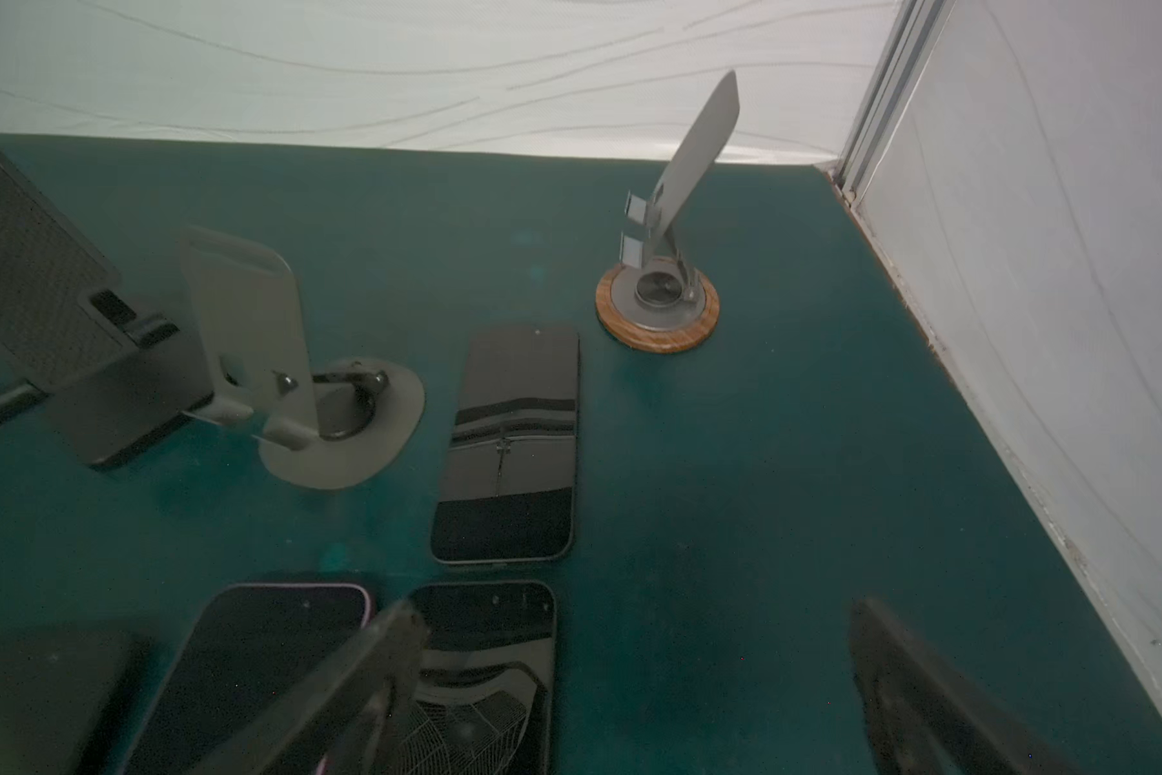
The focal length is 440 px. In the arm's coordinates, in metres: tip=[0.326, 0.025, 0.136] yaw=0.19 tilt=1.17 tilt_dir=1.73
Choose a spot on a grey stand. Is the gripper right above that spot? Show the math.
Grey stand: at (340, 418)
Spot straight below the gripper: (606, 697)
Offset right in the image ≈ -0.157 m
Offset up in the image ≈ 0.123 m
Image right, in the arm's axes = (cos(yaw), sin(yaw)) = (cos(0.19), sin(0.19)) = (0.982, 0.189)
Image up, in the arm's axes = (-sin(yaw), cos(yaw)) = (-0.189, 0.982)
Move = offset right × image right + offset up × image up = -0.157 × (0.982, 0.189) + 0.123 × (-0.189, 0.982) = (-0.177, 0.091) m
New position = tip + move = (0.326, 0.025) + (-0.177, 0.091) = (0.149, 0.116) m
Distance to move = √((-0.177)² + 0.091²) = 0.199 m
Lined up (within 0.02 m)? 0.199 ≥ 0.02, so no
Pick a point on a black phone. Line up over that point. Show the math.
Black phone: at (482, 708)
Spot straight below the gripper: (606, 697)
Offset right in the image ≈ -0.052 m
Offset up in the image ≈ -0.004 m
Image right, in the arm's axes = (cos(yaw), sin(yaw)) = (cos(0.19), sin(0.19)) = (0.982, 0.189)
Image up, in the arm's axes = (-sin(yaw), cos(yaw)) = (-0.189, 0.982)
Move = offset right × image right + offset up × image up = -0.052 × (0.982, 0.189) + (-0.004) × (-0.189, 0.982) = (-0.050, -0.014) m
New position = tip + move = (0.326, 0.025) + (-0.050, -0.014) = (0.276, 0.011) m
Distance to move = √((-0.050)² + (-0.014)²) = 0.052 m
Lined up before the move (within 0.02 m)? 0.052 ≥ 0.02, so no
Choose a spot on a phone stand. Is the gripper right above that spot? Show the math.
Phone stand: at (659, 305)
Spot straight below the gripper: (606, 697)
Offset right in the image ≈ 0.032 m
Offset up in the image ≈ 0.218 m
Image right, in the arm's axes = (cos(yaw), sin(yaw)) = (cos(0.19), sin(0.19)) = (0.982, 0.189)
Image up, in the arm's axes = (-sin(yaw), cos(yaw)) = (-0.189, 0.982)
Move = offset right × image right + offset up × image up = 0.032 × (0.982, 0.189) + 0.218 × (-0.189, 0.982) = (-0.010, 0.220) m
New position = tip + move = (0.326, 0.025) + (-0.010, 0.220) = (0.316, 0.245) m
Distance to move = √((-0.010)² + 0.220²) = 0.220 m
Lined up (within 0.02 m)? 0.220 ≥ 0.02, so no
